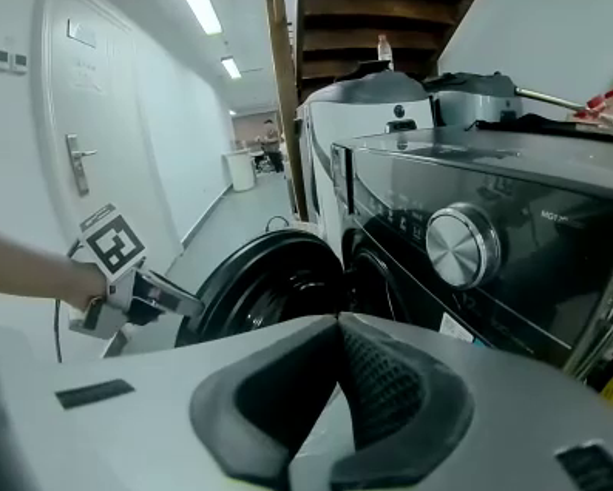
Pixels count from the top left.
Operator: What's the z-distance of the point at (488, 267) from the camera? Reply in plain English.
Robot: The camera is separated from the point at (488, 267) by 130mm.
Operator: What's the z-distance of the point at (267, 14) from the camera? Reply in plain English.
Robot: The camera is separated from the point at (267, 14) by 1277mm.
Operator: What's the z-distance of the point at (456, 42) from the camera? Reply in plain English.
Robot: The camera is separated from the point at (456, 42) by 1128mm.
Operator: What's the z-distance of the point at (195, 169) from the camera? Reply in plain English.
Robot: The camera is separated from the point at (195, 169) by 2821mm.
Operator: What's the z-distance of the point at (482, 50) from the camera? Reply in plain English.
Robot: The camera is separated from the point at (482, 50) by 963mm.
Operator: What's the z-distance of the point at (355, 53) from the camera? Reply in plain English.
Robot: The camera is separated from the point at (355, 53) by 1365mm.
